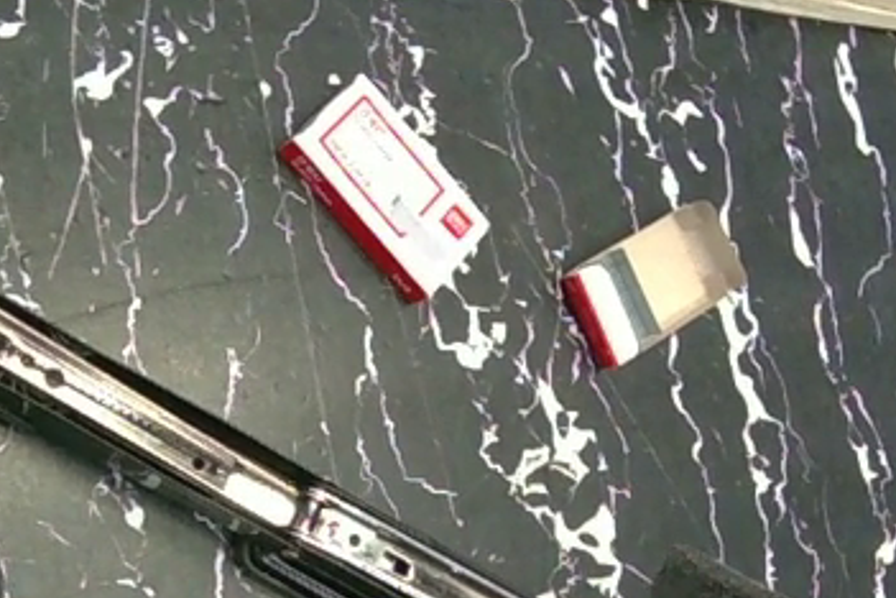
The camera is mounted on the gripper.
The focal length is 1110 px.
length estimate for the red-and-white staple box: 7 centimetres
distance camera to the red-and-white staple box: 37 centimetres
